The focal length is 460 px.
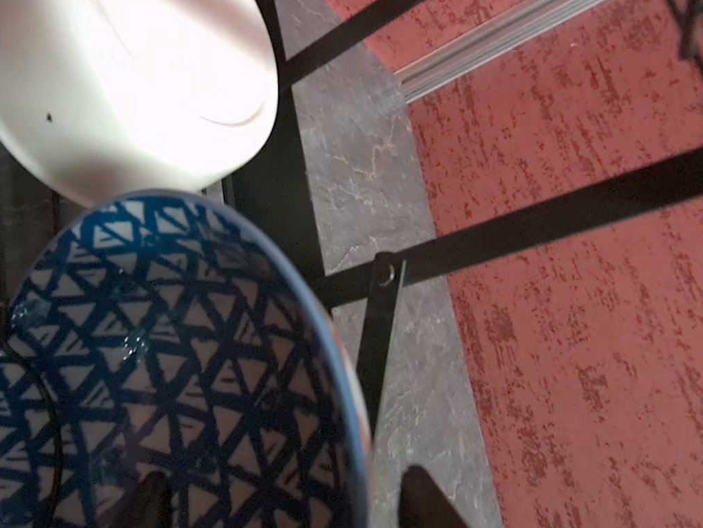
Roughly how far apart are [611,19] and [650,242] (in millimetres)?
250

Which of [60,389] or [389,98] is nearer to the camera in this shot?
[60,389]

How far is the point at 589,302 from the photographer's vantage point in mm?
558

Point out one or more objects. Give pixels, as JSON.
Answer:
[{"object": "blue-patterned bowl", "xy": [170, 402]}]

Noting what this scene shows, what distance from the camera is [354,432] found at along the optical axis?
0.267 feet

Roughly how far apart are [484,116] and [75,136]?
23.48 inches

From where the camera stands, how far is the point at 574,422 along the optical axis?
1.807 ft

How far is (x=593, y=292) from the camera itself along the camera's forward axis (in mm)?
558

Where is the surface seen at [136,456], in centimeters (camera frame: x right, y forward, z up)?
(-6.2, 12.9, -5.2)

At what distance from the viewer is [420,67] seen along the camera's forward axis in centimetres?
66.3

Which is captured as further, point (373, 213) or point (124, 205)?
point (373, 213)

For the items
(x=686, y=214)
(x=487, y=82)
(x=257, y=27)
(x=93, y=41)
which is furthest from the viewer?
(x=487, y=82)

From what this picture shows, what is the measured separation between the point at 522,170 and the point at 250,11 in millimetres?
497

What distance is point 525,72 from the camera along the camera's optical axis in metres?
0.622

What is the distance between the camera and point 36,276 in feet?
0.392

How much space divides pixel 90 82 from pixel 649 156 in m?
0.584

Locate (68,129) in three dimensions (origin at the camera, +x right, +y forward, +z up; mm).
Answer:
(-81, 121, 36)

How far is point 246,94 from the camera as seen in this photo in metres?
0.163
